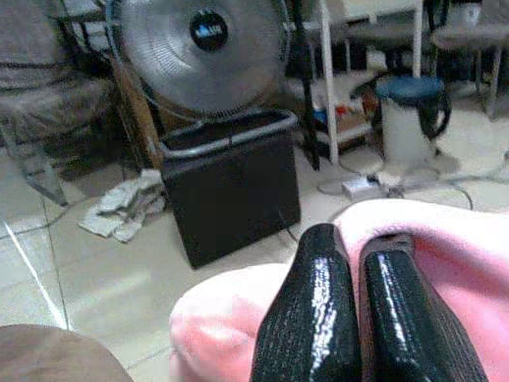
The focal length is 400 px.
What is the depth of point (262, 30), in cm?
104.7
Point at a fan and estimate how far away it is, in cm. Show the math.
Pixel: (197, 35)
Edge pixels: (115, 56), (287, 56)
Apparent size = 287 - 115 = 172 px
Actual size: about 43.0 cm
Depth = focal length * actual size / apparent size = 400 * 43.0 / 172 = 100.0 cm
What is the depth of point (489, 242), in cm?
9.4
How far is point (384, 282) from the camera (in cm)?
7.1
